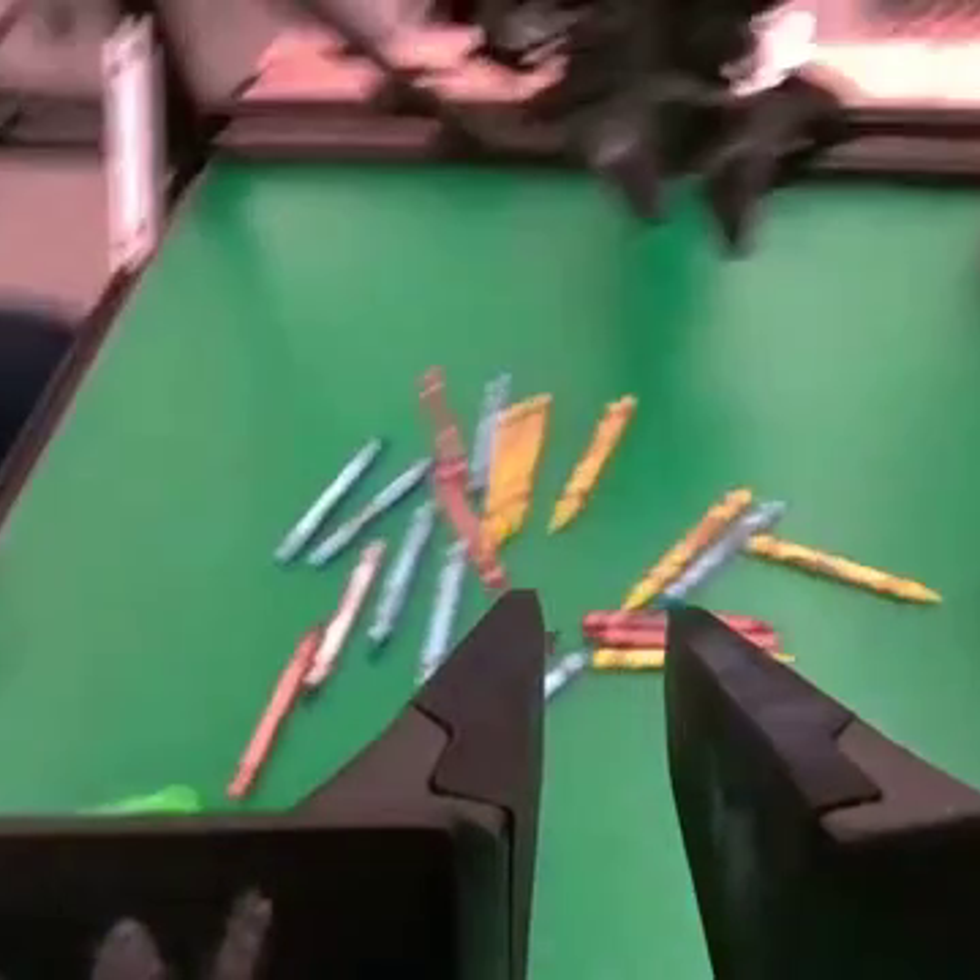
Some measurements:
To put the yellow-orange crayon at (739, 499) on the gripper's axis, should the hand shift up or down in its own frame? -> Shift down.
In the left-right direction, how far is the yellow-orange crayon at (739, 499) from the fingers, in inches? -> From here, 4.3 in to the right.
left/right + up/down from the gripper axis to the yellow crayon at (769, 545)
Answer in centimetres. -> It's 11.9 cm to the right and 13.2 cm down.
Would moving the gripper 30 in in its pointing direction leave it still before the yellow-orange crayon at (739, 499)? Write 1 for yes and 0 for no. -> 0
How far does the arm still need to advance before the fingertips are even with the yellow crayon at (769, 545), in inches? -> 12.9 in.
